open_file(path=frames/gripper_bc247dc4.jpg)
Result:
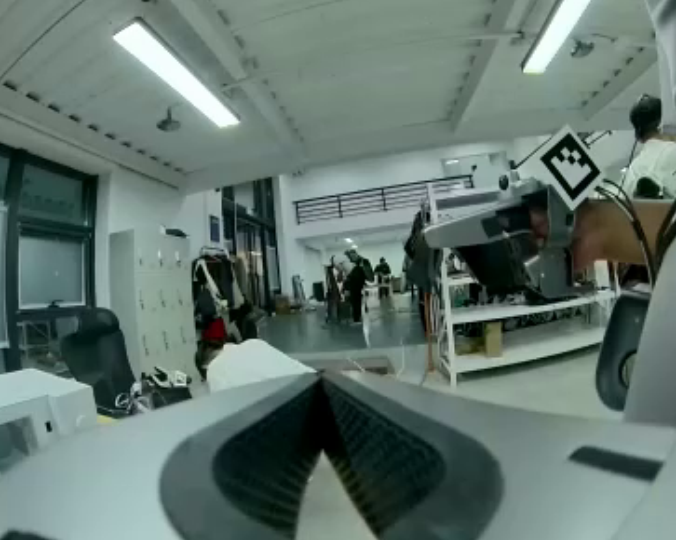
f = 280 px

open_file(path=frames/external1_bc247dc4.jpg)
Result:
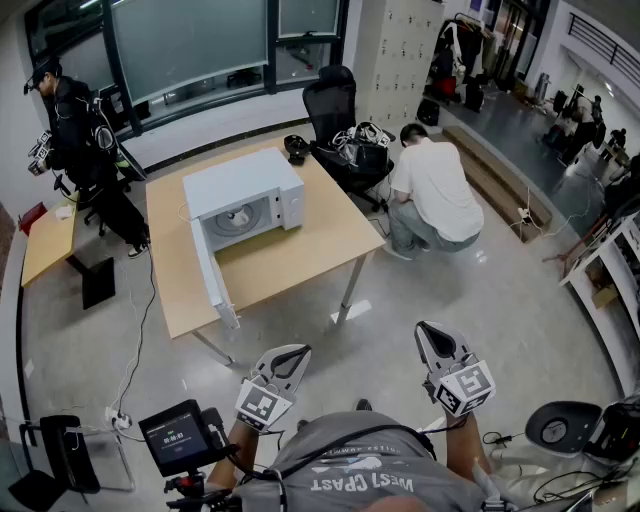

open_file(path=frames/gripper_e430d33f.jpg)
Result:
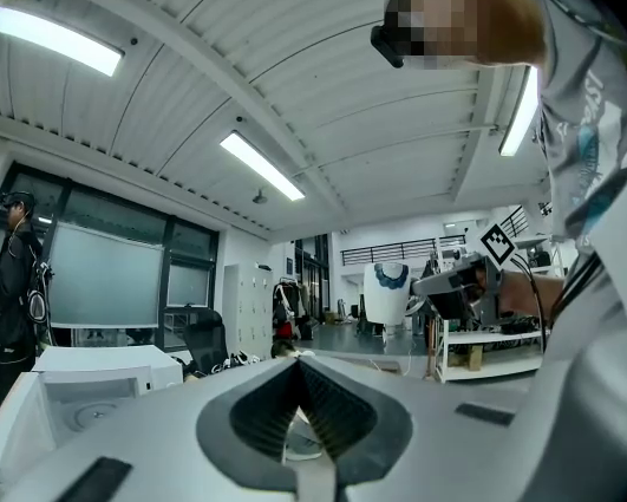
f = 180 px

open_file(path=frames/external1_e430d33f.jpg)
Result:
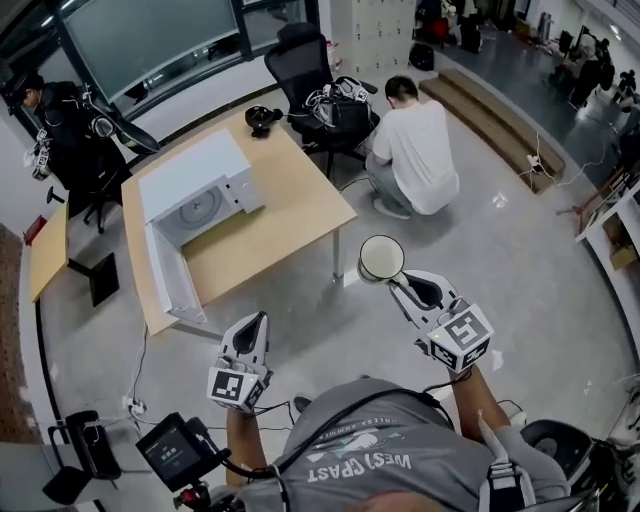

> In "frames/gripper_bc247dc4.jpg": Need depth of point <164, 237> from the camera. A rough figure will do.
2.9 m
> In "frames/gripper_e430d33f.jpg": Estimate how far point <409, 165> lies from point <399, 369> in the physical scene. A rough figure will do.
3.1 m
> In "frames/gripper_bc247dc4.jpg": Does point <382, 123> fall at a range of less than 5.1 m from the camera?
Yes
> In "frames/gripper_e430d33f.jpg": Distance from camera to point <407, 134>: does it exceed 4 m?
No
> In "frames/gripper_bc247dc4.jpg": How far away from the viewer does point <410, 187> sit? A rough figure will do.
4.9 m
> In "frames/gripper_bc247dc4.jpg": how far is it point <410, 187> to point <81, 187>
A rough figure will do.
5.0 m
